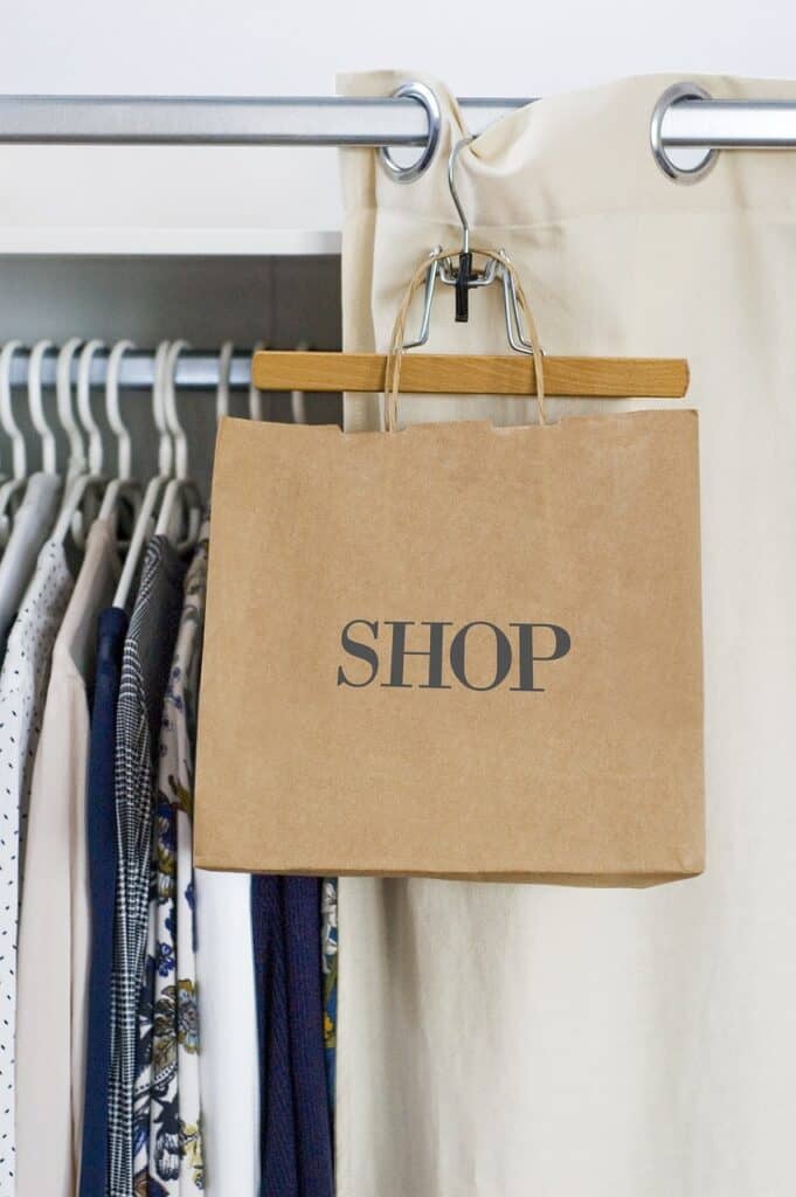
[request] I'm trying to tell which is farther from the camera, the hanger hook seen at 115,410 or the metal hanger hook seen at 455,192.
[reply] hanger hook
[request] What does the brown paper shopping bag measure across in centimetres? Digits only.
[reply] 25.9
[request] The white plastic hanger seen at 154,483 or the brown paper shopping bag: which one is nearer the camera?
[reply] brown paper shopping bag
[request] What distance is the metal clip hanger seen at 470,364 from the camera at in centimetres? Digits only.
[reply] 92.8
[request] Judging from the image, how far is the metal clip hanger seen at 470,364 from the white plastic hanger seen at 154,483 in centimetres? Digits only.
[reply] 28.3
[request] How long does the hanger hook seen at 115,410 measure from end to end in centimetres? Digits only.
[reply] 9.4
